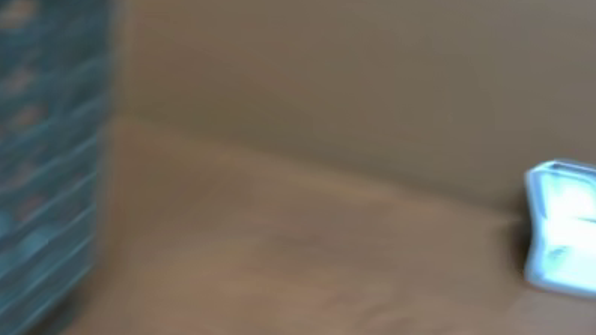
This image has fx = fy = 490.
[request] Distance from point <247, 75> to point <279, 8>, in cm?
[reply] Around 9.6 cm, point to point.
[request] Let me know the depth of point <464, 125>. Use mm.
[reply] The camera is 587 mm from point <464, 125>.
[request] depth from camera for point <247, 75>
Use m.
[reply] Somewhere near 0.656 m.
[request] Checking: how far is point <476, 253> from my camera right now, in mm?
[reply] That's 496 mm.
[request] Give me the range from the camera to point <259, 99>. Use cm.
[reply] Its depth is about 66.2 cm.
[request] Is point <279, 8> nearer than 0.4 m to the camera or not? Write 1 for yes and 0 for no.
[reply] 0
